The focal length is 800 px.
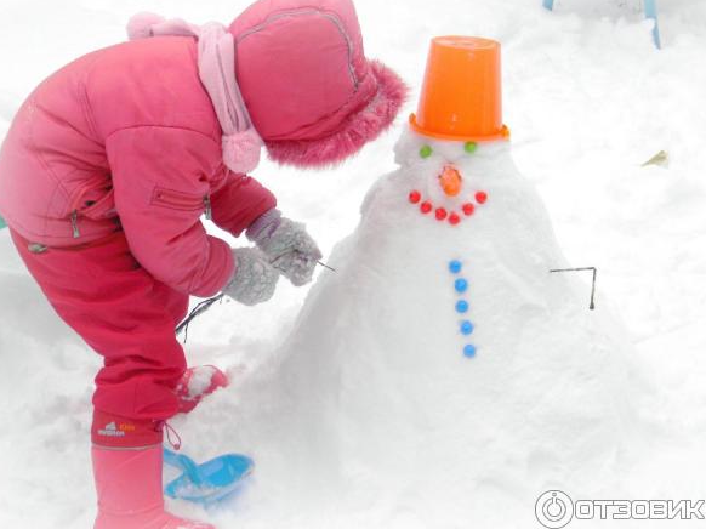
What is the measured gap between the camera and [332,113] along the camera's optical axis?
3.61ft

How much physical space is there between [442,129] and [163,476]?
0.71 meters

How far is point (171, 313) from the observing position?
4.39 ft

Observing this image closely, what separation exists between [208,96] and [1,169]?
1.18 feet

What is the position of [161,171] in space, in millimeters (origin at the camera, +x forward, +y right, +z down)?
(1075, -255, -124)

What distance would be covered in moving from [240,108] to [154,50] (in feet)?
0.52

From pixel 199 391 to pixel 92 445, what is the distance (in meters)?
0.28

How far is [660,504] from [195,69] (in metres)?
0.91

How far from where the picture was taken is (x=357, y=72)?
3.61ft

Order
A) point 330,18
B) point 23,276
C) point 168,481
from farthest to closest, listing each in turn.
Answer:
point 23,276
point 168,481
point 330,18

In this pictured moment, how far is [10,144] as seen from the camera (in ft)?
3.91

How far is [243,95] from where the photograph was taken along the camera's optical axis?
108 cm

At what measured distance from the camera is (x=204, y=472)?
1.25 metres

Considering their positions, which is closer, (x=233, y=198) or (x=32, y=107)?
(x=32, y=107)

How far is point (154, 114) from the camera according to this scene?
3.50 feet

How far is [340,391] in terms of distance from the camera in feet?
4.01

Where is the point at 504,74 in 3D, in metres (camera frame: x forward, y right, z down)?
(2.78, 0.52, -0.66)

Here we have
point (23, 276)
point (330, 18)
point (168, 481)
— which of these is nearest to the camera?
point (330, 18)

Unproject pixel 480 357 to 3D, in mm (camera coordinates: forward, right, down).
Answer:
(1172, 187, 135)

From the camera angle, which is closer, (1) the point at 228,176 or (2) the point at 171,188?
(2) the point at 171,188

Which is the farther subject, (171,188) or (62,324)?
(62,324)

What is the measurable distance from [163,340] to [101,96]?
376 mm

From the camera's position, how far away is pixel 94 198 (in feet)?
3.72
